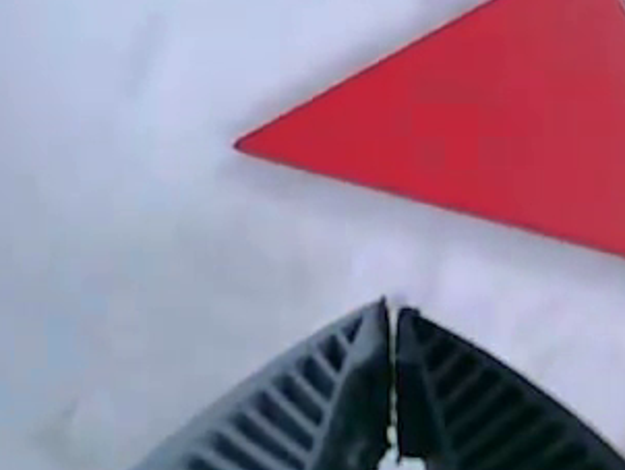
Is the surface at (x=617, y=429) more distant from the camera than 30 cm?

Nope.

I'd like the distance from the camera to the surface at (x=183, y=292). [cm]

Roughly 16.2 cm.

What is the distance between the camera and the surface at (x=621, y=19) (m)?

Roughly 0.148 m.

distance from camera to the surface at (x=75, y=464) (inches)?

Roughly 6.4 in.

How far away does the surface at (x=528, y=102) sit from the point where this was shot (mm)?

Roughly 149 mm.

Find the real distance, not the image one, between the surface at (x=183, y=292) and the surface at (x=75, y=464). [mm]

Roughly 32 mm.

